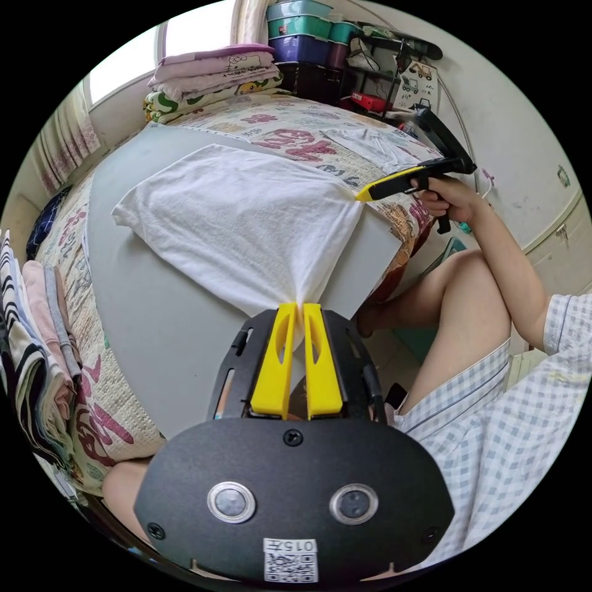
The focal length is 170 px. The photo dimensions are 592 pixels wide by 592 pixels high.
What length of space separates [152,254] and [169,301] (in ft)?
0.318

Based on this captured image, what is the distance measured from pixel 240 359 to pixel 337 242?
192 millimetres

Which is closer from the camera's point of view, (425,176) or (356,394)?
(356,394)

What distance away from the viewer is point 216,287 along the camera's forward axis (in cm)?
19.1

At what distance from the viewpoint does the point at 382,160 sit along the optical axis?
15.58 inches

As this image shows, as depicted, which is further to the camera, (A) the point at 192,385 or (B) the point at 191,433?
(A) the point at 192,385

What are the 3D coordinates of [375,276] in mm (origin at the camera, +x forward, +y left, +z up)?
(232, -112, 36)

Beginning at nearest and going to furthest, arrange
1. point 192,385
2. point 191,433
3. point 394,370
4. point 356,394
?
point 191,433 < point 356,394 < point 192,385 < point 394,370

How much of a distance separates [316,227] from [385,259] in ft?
0.391

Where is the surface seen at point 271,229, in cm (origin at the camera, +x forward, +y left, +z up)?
(21.3, 3.3, 9.3)

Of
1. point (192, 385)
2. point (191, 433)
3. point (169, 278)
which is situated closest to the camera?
point (191, 433)

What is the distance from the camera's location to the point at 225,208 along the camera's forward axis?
218mm

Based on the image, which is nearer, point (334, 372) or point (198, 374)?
point (334, 372)

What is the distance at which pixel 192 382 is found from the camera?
165 mm

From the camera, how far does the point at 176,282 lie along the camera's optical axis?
19.8 centimetres

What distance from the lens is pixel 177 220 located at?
208 millimetres

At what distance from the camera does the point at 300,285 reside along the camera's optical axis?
0.630 ft

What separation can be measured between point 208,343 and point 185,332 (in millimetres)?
34

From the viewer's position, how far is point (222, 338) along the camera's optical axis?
0.184 m

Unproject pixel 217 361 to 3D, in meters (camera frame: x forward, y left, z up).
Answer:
(0.176, 0.089, -0.068)

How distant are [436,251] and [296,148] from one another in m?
1.210

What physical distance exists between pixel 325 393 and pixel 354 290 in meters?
0.176

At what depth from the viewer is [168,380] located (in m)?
0.161
